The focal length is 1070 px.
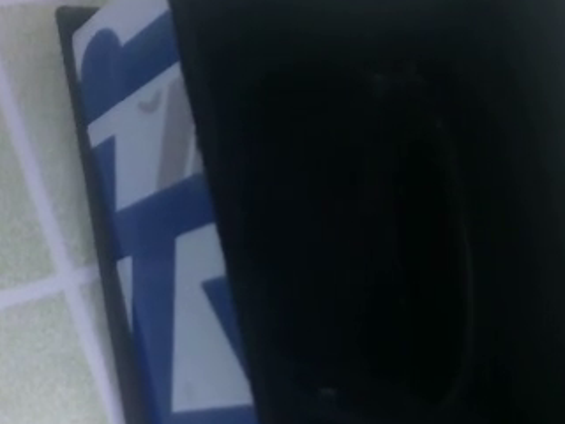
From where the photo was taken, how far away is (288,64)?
0.180 meters

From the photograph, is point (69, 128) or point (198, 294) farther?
point (69, 128)

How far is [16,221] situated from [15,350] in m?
0.021

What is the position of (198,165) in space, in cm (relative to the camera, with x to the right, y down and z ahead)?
(-1.2, -0.7, 15.1)

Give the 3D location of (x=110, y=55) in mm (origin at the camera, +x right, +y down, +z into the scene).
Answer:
(-28, -25, 173)

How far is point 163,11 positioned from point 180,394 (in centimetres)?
5.7

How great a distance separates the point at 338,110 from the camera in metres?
0.185

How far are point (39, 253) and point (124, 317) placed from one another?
17mm

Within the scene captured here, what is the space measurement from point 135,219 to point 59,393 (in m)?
0.030

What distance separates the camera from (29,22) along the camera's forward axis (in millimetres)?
184

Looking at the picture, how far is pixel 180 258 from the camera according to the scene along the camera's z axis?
0.157 meters

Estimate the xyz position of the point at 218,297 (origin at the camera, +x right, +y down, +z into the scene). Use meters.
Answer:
(-0.009, 0.012, 0.149)

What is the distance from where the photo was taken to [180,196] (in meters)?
0.156

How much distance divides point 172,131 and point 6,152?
0.035 metres

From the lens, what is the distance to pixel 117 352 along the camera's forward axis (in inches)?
6.91

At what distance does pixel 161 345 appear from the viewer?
6.47 inches

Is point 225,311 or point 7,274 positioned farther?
point 7,274

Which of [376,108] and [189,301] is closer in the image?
[189,301]

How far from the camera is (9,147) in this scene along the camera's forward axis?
0.176m

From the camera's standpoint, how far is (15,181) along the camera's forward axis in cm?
17.5
